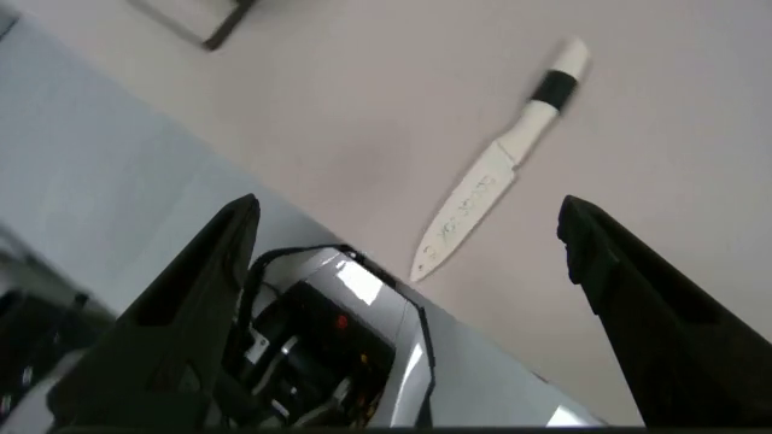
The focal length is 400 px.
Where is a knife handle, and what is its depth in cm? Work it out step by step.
Position in the image: (550, 97)
Edges: (507, 153), (585, 46)
Size in the image = sqrt((585 - 507)^2 + (153 - 46)^2) = 132 px
Actual size ≈ 9.4 cm
Depth = focal length * actual size / size in the image = 400 * 9.4 / 132 = 28.5 cm
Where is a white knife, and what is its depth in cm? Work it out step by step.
Position in the image: (491, 175)
Edges: (411, 279), (587, 50)
Size in the image = sqrt((587 - 411)^2 + (279 - 50)^2) = 289 px
Actual size ≈ 19.9 cm
Depth = focal length * actual size / size in the image = 400 * 19.9 / 289 = 27.5 cm
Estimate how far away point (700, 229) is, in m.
0.247
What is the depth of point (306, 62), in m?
0.308
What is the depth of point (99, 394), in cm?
6.4
